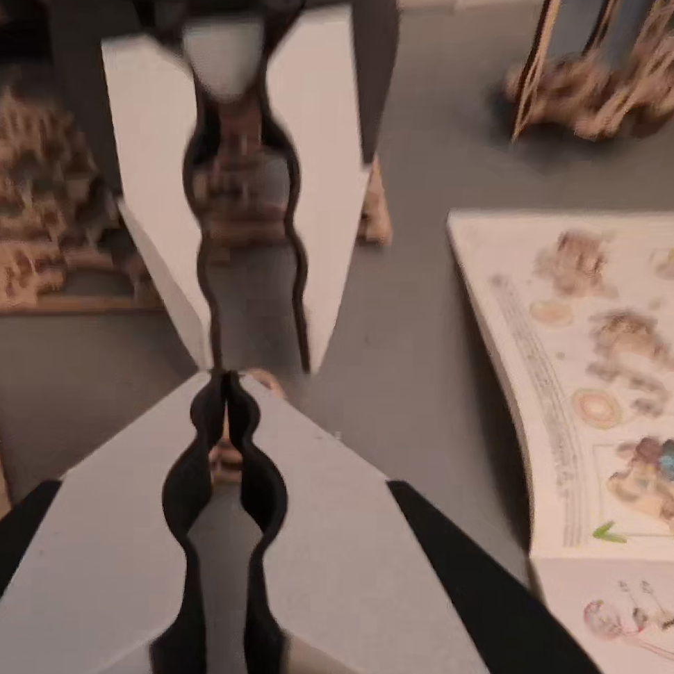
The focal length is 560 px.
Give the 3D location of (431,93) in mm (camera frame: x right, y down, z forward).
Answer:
(42, -120, 325)

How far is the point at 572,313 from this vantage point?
0.231 metres

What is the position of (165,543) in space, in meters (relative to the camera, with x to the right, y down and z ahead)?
(-0.026, 0.031, 0.076)

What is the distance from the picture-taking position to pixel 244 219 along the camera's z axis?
0.250 meters

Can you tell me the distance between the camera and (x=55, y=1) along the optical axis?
0.518 feet

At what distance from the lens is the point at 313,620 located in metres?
0.068

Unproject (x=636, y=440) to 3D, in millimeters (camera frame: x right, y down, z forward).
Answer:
(90, 35, 193)

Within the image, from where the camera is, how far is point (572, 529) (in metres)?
0.179

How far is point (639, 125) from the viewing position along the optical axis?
11.34 inches

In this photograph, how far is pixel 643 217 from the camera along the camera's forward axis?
0.928ft

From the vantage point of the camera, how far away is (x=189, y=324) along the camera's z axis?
0.176m

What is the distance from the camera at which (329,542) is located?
81mm
